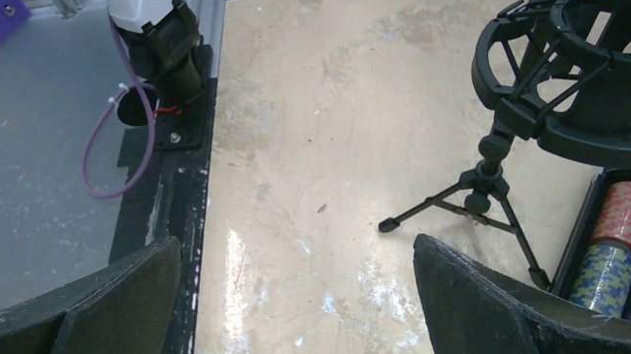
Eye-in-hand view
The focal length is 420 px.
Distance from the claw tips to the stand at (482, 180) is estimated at 28 centimeters.
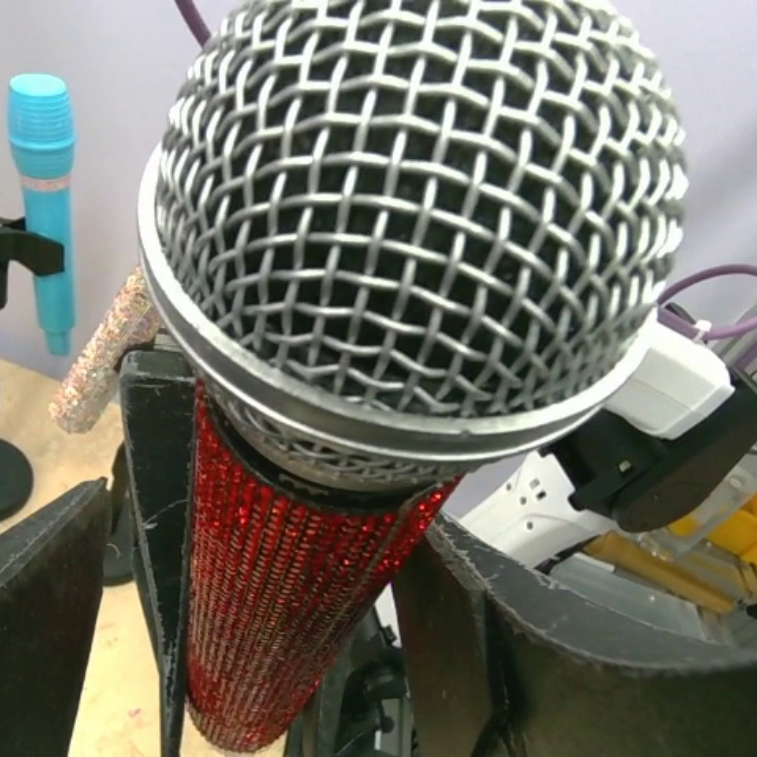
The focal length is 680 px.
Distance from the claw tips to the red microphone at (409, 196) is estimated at 10 centimeters.
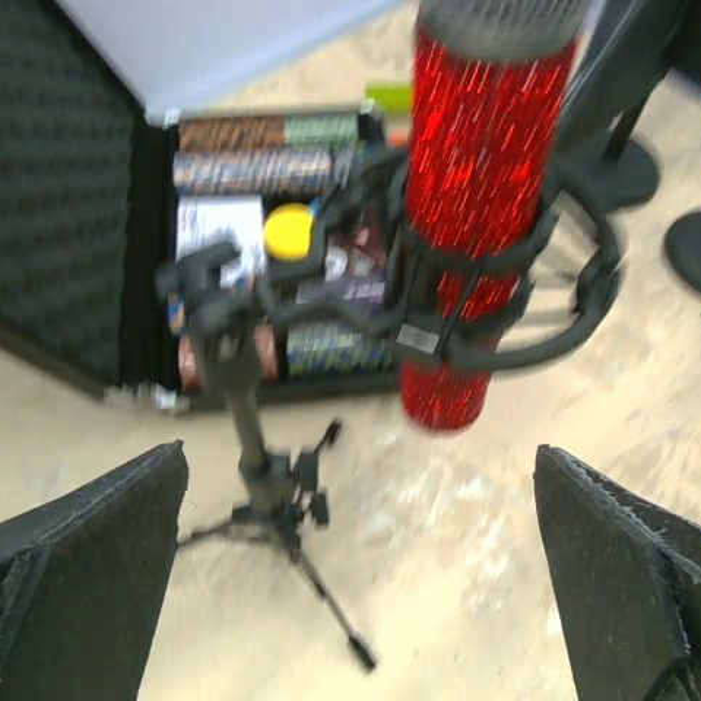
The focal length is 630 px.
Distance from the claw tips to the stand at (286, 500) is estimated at 18 centimeters.
